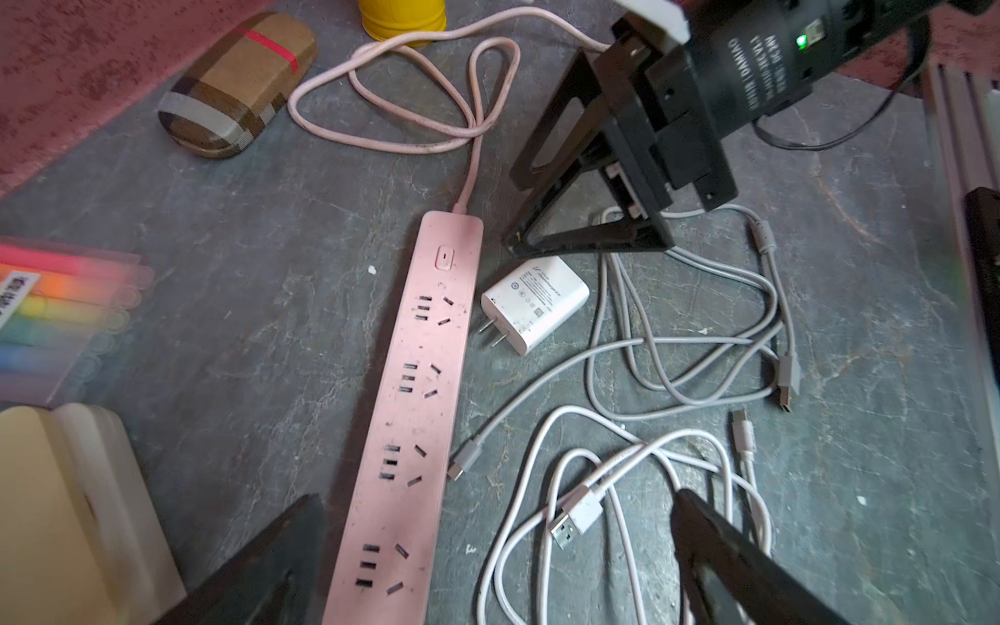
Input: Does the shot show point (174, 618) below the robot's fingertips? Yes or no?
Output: yes
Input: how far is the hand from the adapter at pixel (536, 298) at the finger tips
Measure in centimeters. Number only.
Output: 15.0
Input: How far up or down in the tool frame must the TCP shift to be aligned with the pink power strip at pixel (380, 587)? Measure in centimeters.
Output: down 9.3
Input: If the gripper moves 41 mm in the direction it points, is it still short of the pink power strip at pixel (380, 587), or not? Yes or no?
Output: no
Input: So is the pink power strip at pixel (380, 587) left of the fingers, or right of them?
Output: left
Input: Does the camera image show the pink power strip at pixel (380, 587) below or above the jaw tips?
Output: below
